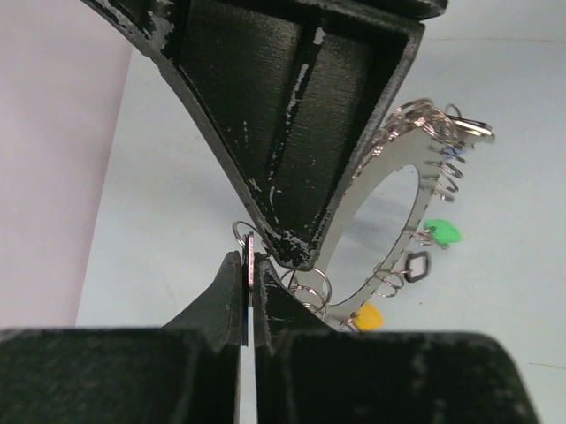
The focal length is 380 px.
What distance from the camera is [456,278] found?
362 millimetres

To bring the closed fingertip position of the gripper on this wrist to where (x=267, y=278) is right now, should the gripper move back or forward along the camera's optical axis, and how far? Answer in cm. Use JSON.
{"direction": "back", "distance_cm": 3.6}

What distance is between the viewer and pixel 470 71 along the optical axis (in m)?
0.36

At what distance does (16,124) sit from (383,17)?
1.933ft

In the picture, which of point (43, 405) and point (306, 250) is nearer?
point (43, 405)

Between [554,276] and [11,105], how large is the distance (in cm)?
65.7

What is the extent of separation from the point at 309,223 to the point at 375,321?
0.31m

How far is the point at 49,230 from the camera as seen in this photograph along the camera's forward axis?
0.60m

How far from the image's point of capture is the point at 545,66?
33.2 centimetres

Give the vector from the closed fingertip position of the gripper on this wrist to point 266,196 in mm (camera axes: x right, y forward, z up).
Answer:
(8, -31, 24)

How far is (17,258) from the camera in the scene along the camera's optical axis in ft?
1.86

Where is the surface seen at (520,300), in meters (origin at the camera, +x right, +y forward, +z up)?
(0.201, 0.337, -0.076)

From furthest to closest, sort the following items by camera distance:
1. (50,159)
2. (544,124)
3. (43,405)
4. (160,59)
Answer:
1. (50,159)
2. (544,124)
3. (160,59)
4. (43,405)

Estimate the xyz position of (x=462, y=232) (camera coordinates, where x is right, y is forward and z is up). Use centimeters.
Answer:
(16.3, 36.0, -1.9)

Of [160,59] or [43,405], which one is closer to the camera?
[43,405]

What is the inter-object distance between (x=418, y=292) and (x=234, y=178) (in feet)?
1.03

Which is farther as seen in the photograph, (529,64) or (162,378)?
(529,64)

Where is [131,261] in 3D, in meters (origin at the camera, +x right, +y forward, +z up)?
(-0.247, 0.601, -0.081)

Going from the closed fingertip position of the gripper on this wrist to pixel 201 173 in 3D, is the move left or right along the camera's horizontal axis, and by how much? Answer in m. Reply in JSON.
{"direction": "left", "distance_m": 0.102}

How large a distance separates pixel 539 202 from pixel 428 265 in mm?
104

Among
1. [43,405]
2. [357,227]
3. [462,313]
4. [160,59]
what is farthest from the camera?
[357,227]

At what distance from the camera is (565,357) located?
1.053 feet

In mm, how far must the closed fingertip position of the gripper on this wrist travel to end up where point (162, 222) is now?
450

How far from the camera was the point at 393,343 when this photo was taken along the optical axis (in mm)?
35

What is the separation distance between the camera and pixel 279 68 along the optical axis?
3.98 inches

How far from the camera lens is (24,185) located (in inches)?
21.51

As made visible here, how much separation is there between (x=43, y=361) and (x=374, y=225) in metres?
0.39
